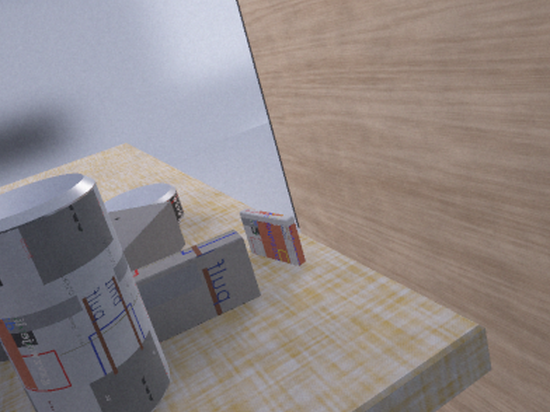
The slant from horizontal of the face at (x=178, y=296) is 90°.
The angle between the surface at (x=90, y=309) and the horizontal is 90°.
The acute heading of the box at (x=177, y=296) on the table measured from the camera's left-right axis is 24°.
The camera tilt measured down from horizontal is 21°.
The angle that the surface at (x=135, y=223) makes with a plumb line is 90°.
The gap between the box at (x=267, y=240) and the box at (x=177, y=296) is 3.2 cm.
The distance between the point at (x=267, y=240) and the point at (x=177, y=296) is 8.6 cm.
